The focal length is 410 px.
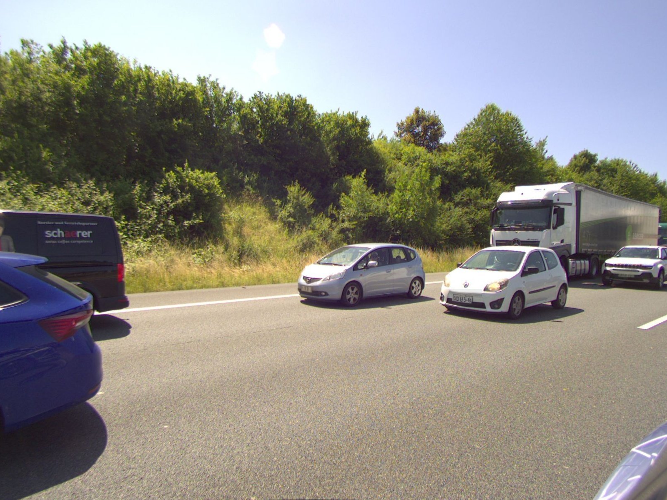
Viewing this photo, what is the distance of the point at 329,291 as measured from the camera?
9701 mm

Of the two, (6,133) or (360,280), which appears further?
(6,133)

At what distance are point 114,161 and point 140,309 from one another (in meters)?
14.5

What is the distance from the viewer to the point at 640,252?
17.2 meters

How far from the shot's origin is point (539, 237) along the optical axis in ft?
53.6

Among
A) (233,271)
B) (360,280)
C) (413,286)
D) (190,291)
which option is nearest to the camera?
(360,280)

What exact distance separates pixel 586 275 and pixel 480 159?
67.3 ft

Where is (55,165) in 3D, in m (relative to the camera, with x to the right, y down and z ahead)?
(-12.16, -3.55, 17.47)

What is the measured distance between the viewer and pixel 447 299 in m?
9.30

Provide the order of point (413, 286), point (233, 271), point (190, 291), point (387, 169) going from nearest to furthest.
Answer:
point (413, 286)
point (190, 291)
point (233, 271)
point (387, 169)

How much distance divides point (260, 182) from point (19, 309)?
83.0 ft

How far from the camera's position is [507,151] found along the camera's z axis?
42.6 metres

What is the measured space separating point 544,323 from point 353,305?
13.1ft

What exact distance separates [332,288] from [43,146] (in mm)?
17224

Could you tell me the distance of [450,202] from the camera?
32748mm

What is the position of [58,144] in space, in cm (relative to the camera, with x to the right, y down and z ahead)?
(-1307, -480, 1893)

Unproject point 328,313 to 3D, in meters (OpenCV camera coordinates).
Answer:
(-0.13, 1.29, 8.84)

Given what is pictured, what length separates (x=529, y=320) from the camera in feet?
27.4

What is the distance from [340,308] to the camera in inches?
368

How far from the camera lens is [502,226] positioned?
17.4m

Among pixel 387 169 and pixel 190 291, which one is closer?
pixel 190 291

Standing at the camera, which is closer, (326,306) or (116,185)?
(326,306)

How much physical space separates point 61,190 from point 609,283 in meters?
21.4
